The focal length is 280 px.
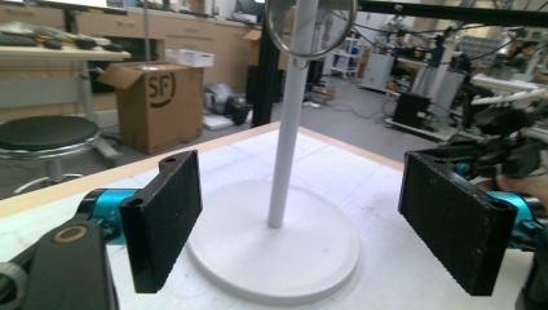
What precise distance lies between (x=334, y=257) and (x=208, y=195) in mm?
179

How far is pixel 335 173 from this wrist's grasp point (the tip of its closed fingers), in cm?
43.0

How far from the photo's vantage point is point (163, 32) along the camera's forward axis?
2.42 m

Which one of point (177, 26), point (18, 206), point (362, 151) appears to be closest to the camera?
point (18, 206)

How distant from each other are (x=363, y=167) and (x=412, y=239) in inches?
8.47

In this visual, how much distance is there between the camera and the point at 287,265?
0.29 m

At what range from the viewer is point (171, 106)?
1777mm

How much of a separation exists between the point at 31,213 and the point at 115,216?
0.34 metres

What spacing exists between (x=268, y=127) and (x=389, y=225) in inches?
17.01

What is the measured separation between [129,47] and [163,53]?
30.6cm

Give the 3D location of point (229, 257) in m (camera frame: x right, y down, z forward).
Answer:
(-0.044, 0.105, 0.284)

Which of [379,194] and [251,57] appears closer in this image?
[379,194]

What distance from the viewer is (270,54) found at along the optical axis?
147.7 cm

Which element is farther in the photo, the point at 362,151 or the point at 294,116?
the point at 362,151

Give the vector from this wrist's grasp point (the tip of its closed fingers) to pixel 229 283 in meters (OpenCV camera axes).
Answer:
(-0.051, 0.113, 0.144)

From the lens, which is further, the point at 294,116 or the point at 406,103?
the point at 406,103

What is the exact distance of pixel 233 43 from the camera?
3080mm

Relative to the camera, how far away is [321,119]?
3160 mm

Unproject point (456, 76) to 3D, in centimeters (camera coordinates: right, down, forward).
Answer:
(206.4, -86.8, 310.9)

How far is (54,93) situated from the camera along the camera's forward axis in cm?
161.4

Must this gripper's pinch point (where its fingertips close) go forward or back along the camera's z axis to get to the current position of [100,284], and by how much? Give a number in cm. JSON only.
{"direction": "back", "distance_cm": 6.6}

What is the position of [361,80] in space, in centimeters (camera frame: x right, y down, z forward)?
(158.2, -131.6, 499.1)

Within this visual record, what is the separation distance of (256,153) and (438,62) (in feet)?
11.05

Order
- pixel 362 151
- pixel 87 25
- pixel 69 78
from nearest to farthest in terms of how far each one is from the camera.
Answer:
1. pixel 362 151
2. pixel 69 78
3. pixel 87 25

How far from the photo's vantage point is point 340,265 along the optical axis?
0.30 meters

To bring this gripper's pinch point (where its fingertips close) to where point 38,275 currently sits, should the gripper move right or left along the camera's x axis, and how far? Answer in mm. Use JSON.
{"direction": "left", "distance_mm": 51}

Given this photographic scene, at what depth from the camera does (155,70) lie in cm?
159.5
